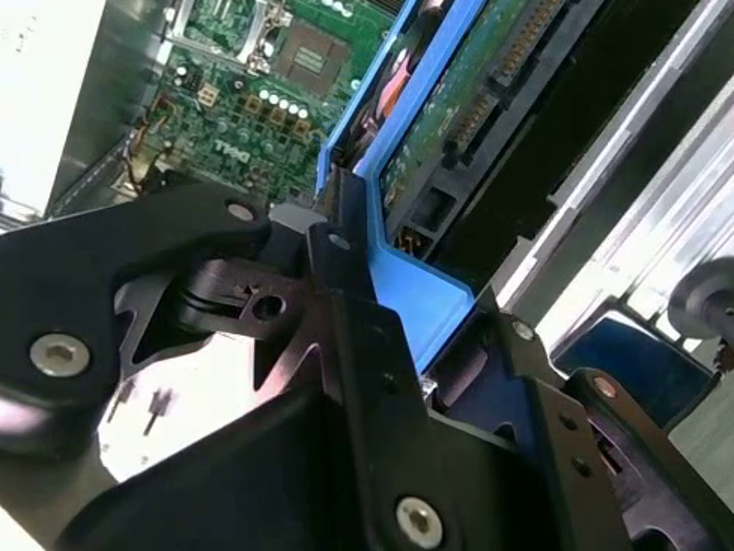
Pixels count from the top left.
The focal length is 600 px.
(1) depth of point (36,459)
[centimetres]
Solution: ~6.5 centimetres
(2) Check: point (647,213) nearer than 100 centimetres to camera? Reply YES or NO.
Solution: YES
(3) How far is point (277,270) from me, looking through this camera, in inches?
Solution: ~4.3 inches
